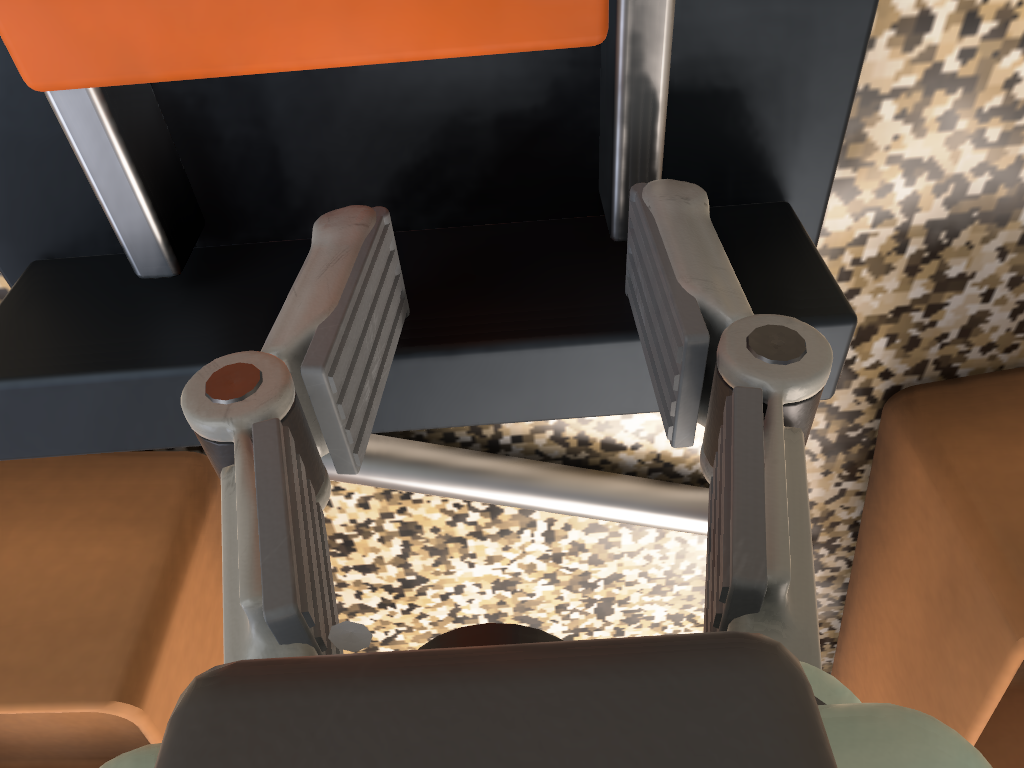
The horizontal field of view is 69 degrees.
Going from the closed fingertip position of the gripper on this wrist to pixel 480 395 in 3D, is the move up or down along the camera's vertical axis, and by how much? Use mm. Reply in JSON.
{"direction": "down", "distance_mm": 19}

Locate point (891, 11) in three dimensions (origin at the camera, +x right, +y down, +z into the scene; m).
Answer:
(0.086, -0.084, 0.168)

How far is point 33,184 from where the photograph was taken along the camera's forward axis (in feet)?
0.54

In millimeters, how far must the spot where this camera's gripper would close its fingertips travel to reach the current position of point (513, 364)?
17

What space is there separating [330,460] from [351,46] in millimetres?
163

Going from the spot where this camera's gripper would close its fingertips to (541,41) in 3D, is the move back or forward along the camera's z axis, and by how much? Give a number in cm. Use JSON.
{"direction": "back", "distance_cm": 3.6}

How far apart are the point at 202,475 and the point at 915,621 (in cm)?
24.8

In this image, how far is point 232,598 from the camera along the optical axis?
8.7 cm

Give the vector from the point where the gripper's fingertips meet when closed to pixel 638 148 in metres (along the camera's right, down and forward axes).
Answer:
(0.025, -0.027, 0.005)

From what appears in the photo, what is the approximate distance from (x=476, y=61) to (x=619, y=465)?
0.16 meters

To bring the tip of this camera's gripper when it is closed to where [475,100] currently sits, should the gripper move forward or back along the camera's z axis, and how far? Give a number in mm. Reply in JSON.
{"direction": "forward", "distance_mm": 20}

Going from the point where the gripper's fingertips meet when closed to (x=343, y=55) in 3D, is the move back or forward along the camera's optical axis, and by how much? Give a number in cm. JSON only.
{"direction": "back", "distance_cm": 3.5}

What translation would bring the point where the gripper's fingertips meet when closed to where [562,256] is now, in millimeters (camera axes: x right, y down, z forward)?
(12, -11, 27)

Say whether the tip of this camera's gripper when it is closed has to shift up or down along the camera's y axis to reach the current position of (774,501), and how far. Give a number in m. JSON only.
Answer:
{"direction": "down", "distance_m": 0.030}

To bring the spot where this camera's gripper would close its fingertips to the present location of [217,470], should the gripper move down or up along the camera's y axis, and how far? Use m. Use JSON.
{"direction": "down", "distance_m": 0.030}

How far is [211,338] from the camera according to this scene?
0.15 meters

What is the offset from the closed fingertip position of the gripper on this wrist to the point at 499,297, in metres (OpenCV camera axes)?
(-0.002, -0.001, 0.018)

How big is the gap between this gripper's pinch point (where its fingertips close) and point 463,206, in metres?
0.04

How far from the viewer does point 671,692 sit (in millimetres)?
34

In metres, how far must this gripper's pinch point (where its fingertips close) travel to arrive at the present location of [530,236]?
0.04
